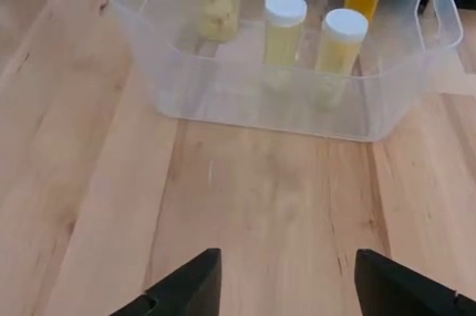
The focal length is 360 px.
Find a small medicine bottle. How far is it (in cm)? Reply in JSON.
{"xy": [218, 22], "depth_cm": 30.3}
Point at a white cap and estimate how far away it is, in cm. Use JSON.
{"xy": [345, 23], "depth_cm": 21.8}
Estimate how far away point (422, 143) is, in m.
0.259
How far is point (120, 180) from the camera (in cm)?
22.4
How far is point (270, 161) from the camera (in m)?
0.240
